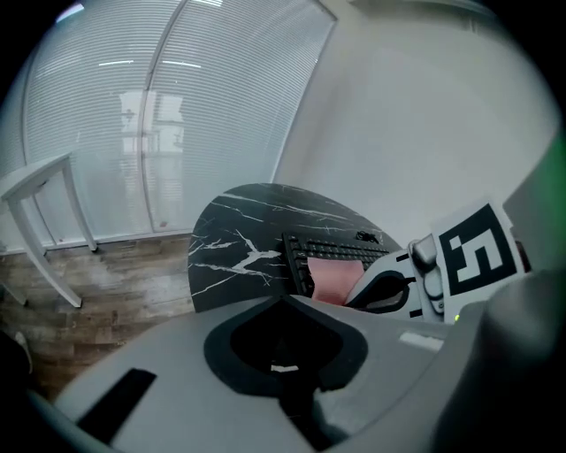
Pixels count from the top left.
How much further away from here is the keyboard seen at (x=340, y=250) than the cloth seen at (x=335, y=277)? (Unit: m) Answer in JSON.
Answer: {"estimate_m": 0.077}
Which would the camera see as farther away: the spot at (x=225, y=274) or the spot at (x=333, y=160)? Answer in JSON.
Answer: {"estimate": "spot at (x=333, y=160)"}
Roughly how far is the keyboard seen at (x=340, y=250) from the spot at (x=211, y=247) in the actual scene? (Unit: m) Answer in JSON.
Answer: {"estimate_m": 0.242}
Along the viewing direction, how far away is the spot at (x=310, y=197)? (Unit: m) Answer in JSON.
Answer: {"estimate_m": 0.584}
